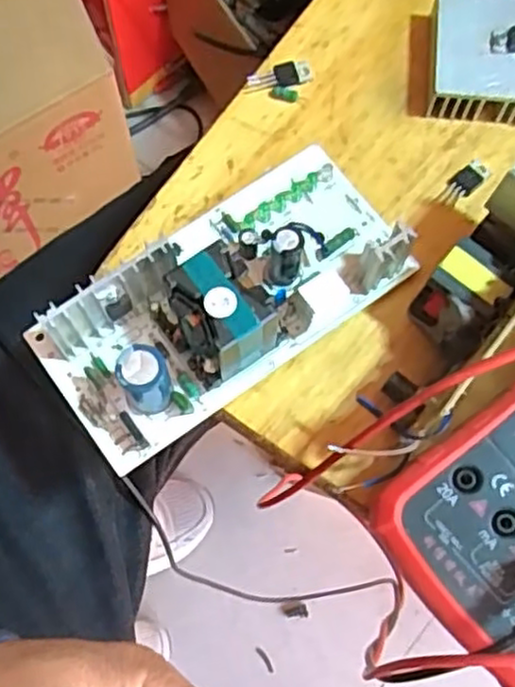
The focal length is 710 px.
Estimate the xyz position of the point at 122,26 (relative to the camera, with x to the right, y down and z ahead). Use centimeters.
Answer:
(-16.2, -37.1, 89.4)

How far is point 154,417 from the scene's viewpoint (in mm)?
276

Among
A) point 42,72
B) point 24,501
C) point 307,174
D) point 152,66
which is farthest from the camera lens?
point 152,66

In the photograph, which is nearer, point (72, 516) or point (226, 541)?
point (72, 516)

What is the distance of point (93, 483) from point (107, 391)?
0.332 feet

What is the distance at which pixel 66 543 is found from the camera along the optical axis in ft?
1.161

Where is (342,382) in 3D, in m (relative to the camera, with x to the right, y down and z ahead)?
(0.034, 0.016, 0.286)

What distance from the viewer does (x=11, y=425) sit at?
0.360 m

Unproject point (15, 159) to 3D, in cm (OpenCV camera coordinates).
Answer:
(-22.3, -16.7, 67.5)

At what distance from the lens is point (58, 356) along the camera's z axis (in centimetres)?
28.6

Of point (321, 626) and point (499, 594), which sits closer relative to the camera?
point (499, 594)

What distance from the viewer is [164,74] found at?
3.180 feet

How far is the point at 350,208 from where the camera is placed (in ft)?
1.017

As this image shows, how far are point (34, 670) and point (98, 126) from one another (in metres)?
0.605

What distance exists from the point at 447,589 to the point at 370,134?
0.647 feet

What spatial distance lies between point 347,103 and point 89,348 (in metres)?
0.158

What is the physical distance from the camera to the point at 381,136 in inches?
12.83

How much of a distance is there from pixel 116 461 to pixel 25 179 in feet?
1.668

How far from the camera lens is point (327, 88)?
1.099 ft

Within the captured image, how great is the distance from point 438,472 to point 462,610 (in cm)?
4.5

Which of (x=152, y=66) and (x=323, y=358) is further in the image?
(x=152, y=66)

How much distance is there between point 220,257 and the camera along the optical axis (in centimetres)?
25.8

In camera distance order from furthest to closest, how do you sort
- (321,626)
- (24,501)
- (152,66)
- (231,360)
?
(152,66) → (321,626) → (24,501) → (231,360)
